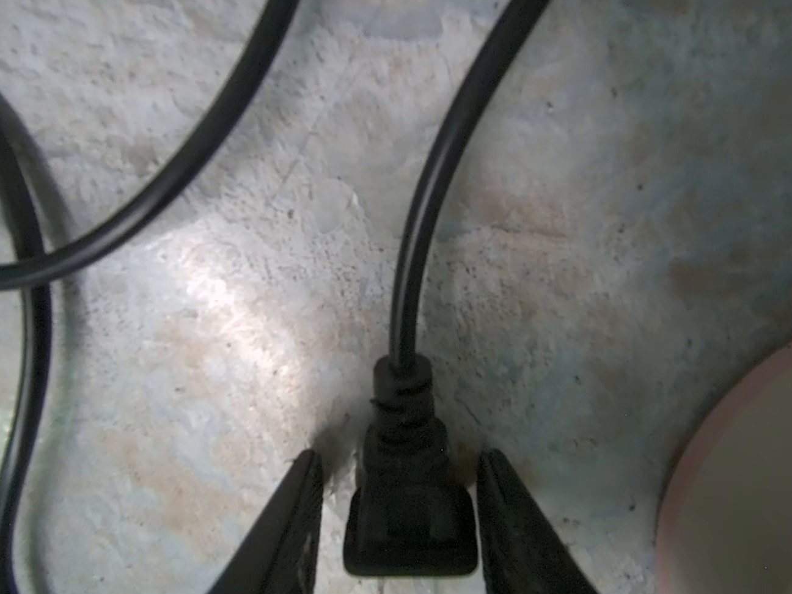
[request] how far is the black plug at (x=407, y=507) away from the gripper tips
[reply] I'd put it at 0.6 in.
